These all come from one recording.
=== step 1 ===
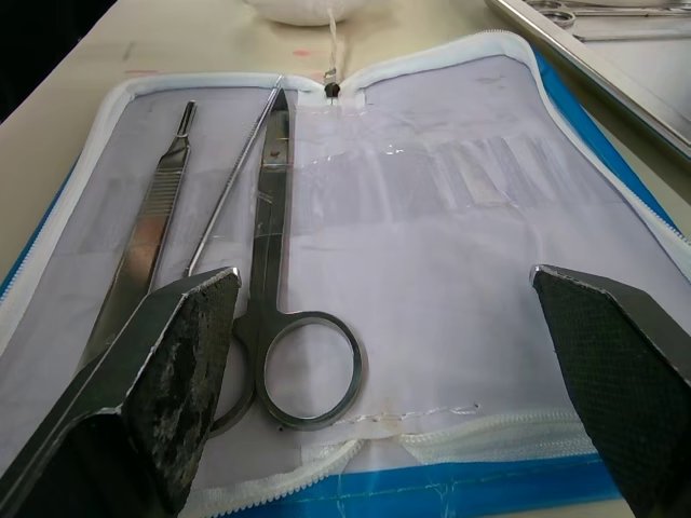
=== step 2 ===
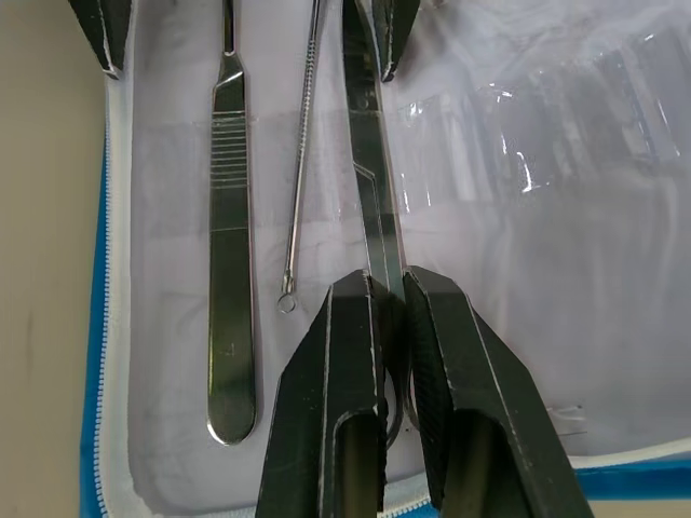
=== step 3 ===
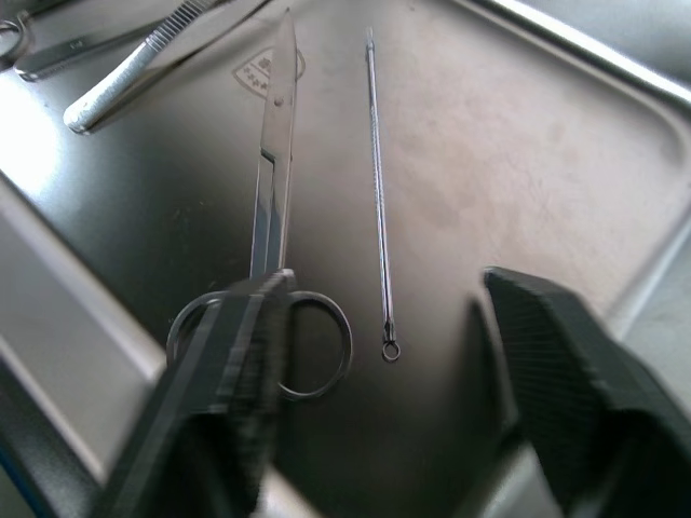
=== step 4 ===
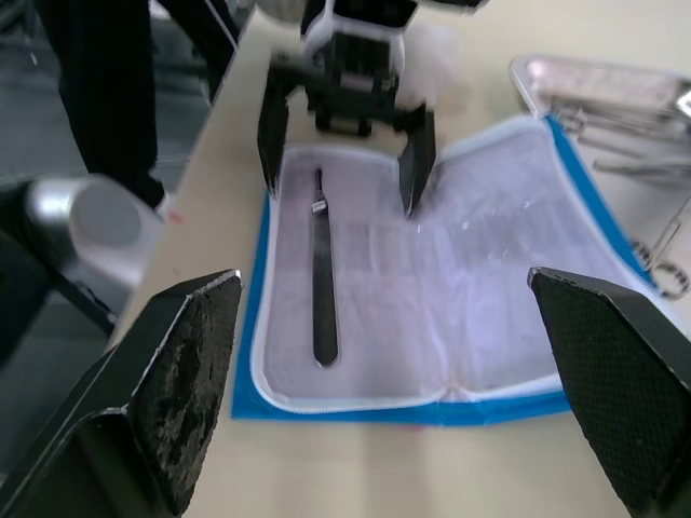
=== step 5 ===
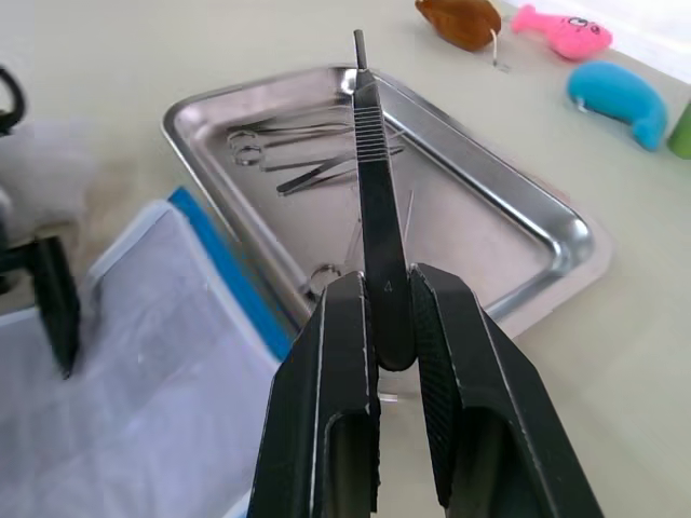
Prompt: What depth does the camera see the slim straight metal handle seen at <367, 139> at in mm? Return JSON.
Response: {"value_mm": 129}

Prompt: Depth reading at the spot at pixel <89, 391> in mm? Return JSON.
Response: {"value_mm": 202}

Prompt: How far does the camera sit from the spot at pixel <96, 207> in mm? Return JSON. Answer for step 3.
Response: {"value_mm": 121}

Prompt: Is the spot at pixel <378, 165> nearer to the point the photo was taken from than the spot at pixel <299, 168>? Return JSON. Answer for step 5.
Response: {"value": true}

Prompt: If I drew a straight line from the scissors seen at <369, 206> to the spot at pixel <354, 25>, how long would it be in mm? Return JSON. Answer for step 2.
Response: {"value_mm": 60}

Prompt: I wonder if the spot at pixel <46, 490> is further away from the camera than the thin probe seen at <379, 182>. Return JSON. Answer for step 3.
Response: {"value": false}

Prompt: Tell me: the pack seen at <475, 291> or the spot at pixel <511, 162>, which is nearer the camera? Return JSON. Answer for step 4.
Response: {"value": "pack seen at <475, 291>"}

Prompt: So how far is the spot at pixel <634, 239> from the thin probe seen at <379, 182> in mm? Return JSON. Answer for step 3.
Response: {"value_mm": 75}

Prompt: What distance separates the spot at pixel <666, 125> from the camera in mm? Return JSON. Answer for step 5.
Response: {"value_mm": 403}

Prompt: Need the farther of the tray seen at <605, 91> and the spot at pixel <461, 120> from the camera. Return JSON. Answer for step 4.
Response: {"value": "tray seen at <605, 91>"}

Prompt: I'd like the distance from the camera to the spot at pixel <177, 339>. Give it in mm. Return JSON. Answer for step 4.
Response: {"value_mm": 66}

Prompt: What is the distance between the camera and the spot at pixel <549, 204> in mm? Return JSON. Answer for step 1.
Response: {"value_mm": 119}

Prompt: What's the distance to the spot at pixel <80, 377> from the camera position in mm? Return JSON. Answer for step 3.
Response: {"value_mm": 96}

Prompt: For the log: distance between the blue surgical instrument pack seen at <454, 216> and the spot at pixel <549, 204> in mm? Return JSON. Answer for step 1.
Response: {"value_mm": 27}

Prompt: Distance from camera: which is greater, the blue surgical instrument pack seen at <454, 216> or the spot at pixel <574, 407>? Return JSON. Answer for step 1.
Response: {"value": "blue surgical instrument pack seen at <454, 216>"}

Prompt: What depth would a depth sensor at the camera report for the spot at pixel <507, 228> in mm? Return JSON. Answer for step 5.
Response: {"value_mm": 311}

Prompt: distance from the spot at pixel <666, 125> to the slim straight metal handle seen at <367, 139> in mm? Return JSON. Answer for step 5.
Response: {"value_mm": 419}

